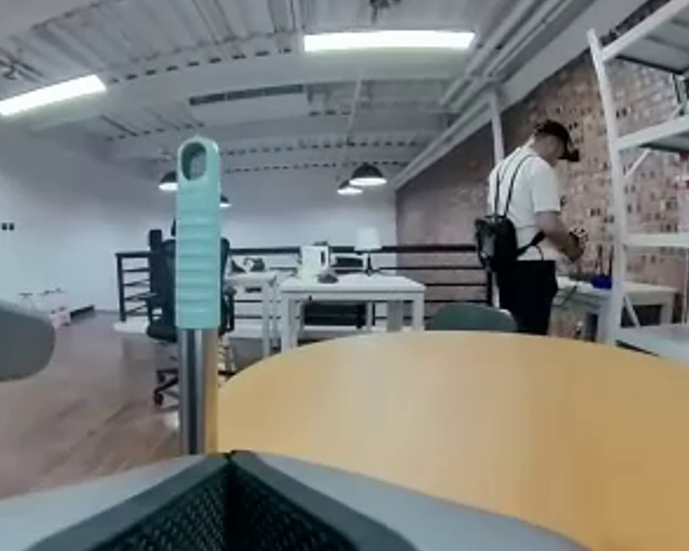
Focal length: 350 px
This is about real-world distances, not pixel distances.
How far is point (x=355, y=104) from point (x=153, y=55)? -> 2.26 m.
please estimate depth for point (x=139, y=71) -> 3.06 m.
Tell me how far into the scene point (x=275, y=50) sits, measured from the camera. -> 3.24 m.
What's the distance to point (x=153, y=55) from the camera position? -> 2.84 m.
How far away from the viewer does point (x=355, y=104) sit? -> 3.94 m.
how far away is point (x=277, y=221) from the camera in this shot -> 5.70 m.
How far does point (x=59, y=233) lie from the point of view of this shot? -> 3.84 m.
